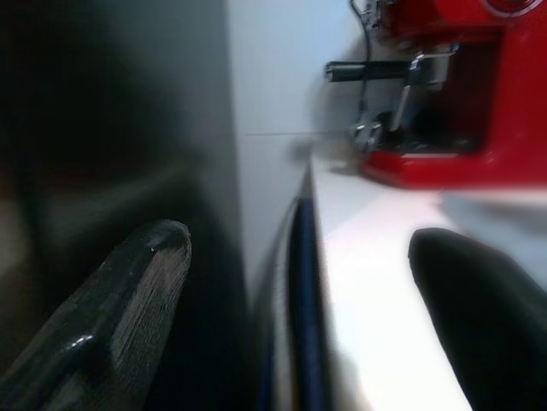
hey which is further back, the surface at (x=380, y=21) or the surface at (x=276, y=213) the surface at (x=276, y=213)
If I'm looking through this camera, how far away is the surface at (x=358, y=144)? approximately 44.5 centimeters
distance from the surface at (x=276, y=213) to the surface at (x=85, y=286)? approximately 60.4 centimeters
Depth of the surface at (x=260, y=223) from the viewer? approximately 67.6 centimeters
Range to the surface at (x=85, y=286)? approximately 6.5 centimeters
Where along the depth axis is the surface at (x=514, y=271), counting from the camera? approximately 7.0 centimeters
